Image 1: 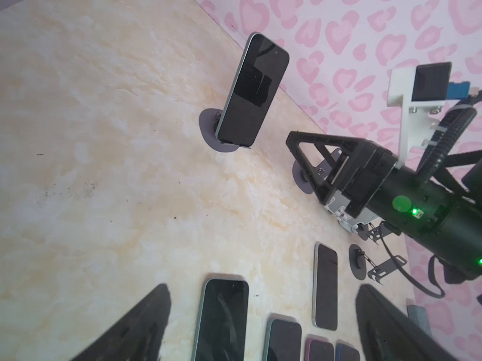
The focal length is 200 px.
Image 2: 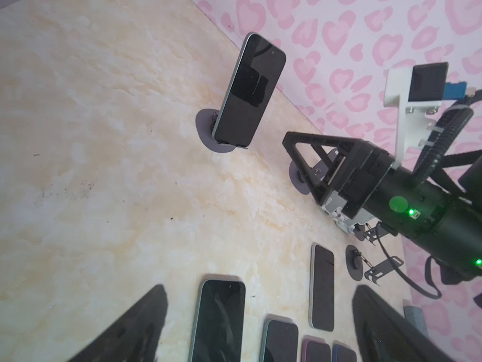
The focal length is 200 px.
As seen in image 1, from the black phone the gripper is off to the left.
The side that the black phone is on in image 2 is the right.
